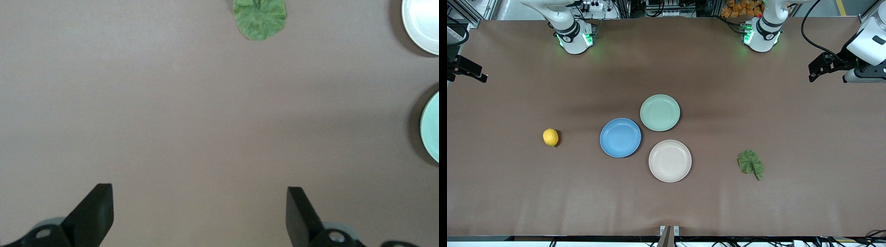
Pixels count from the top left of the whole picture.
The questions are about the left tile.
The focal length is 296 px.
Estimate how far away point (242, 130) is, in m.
0.64
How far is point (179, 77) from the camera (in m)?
0.64
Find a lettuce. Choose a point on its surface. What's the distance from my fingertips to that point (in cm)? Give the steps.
Where the fingertips would meet: pixel (200, 201), depth ≈ 16.4 cm
Lettuce: pixel (259, 14), depth ≈ 60.6 cm
Forward = object depth - fingertip depth = 60.6 - 16.4 = 44.2 cm
Right of the fingertips ≈ 9.4 cm
Down from the fingertips ≈ -21.5 cm
Straight-line distance = sqrt(forward^2 + right^2 + down^2) = sqrt(44.2^2 + 9.4^2 + (-21.5)^2) = 50.0 cm
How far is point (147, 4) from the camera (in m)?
0.62
